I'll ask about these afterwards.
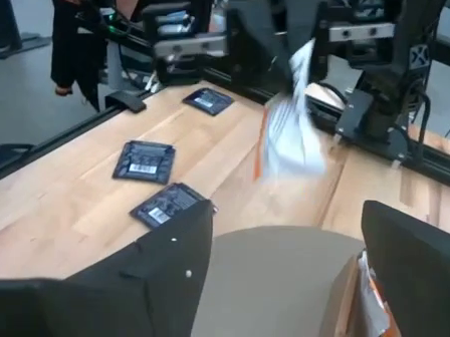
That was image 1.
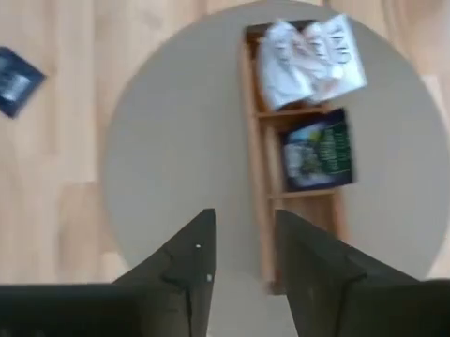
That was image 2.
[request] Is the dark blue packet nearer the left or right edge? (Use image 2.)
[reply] left
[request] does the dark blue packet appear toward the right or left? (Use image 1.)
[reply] left
